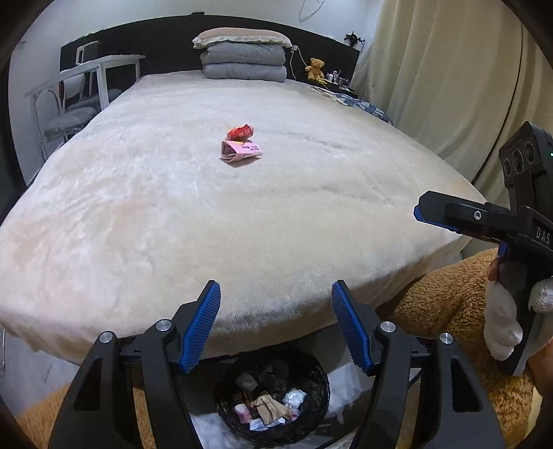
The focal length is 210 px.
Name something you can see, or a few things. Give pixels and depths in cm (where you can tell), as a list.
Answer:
- small teddy bear (315, 68): 165.8 cm
- folded grey quilt (245, 65): 115.6 cm
- pillow (242, 37)
- shaggy brown rug (446, 304)
- bed (242, 214): 23.6 cm
- white glove (501, 321)

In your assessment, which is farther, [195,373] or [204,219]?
[195,373]

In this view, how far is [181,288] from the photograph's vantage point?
165 millimetres

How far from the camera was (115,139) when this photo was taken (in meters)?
0.284

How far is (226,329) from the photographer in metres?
0.175

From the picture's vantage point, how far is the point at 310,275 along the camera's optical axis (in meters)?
0.212

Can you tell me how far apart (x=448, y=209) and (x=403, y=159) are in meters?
0.536

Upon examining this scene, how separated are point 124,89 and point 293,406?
7.489 feet

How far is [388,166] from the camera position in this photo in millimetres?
429

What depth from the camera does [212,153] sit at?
1.031 feet

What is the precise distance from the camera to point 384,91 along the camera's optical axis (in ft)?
4.844

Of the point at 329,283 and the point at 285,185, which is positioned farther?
the point at 285,185

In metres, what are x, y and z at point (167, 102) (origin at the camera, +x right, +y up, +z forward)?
(-0.346, 0.404, 0.513)

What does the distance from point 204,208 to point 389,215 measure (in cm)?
27.6

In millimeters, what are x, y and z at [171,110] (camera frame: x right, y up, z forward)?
(-274, 311, 439)

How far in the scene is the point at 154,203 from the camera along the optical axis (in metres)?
0.213

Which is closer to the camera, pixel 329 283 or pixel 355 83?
pixel 329 283

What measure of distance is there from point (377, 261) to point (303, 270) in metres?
0.110
